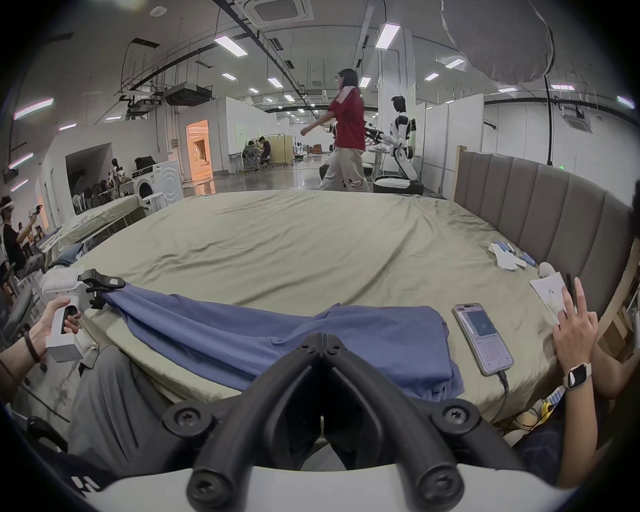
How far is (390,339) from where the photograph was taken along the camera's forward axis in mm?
224

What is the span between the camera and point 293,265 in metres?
0.433

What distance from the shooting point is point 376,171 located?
443.2cm

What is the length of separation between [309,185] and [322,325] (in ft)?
13.442

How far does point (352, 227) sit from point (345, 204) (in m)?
0.290

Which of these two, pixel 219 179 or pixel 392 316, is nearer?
pixel 392 316

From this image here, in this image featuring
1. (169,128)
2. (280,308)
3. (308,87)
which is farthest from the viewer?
(308,87)

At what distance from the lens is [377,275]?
399 mm

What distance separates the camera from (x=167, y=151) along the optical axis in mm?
5141

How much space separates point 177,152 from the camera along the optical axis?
565.8 centimetres

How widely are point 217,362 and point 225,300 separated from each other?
140 millimetres

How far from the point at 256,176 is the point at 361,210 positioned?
5684 millimetres

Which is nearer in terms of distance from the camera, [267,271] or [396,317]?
[396,317]

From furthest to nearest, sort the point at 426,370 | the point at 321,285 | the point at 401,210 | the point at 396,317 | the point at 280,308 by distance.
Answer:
the point at 401,210 → the point at 321,285 → the point at 280,308 → the point at 396,317 → the point at 426,370

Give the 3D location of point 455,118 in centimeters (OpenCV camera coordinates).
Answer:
(214.9, -217.2, 209.9)

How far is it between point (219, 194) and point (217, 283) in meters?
1.056

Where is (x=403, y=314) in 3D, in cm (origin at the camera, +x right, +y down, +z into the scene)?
(11.9, 8.3, 25.4)

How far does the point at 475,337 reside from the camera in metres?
0.238

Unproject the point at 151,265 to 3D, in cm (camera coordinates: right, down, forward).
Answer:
(-47.5, 3.0, 41.8)

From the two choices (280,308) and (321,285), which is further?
(321,285)

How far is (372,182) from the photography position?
406.2 centimetres

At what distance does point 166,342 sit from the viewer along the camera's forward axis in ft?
0.734

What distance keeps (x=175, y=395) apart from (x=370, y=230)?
63.5 centimetres
